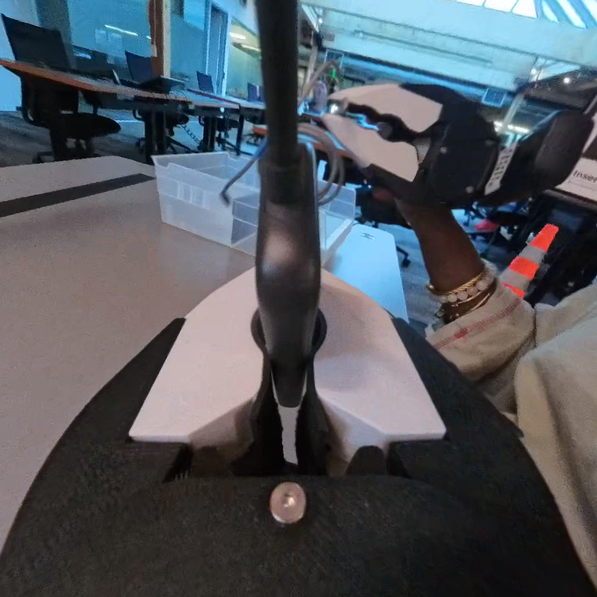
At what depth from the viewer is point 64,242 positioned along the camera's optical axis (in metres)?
0.387

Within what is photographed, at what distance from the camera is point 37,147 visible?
9.748 feet

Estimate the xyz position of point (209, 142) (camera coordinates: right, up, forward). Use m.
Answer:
(-1.203, 2.090, 4.022)

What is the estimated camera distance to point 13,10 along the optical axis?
366.4cm

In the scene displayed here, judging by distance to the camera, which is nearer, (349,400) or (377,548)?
(377,548)

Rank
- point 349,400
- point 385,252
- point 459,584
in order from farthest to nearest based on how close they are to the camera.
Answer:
point 385,252, point 349,400, point 459,584

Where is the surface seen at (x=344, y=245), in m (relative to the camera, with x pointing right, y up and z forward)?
(0.087, 0.104, 0.606)

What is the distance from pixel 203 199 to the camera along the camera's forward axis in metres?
0.451

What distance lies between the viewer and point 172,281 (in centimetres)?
36.8

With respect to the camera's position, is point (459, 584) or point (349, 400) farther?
point (349, 400)

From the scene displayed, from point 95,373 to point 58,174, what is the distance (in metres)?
0.553

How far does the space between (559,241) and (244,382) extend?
9.190 feet

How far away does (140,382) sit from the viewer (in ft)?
0.243

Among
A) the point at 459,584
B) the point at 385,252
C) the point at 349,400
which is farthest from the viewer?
the point at 385,252

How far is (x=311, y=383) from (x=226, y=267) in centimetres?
37.3

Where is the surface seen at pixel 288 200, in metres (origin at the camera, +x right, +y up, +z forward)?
(-0.002, 0.020, 0.063)

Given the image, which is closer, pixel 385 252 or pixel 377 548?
pixel 377 548

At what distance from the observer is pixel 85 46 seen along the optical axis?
13.481ft

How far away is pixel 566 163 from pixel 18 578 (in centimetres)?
27.8

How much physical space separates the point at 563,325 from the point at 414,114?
234 millimetres

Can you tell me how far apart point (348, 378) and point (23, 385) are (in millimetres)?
255

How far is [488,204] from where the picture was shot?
281mm

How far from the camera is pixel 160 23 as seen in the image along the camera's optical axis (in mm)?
3626
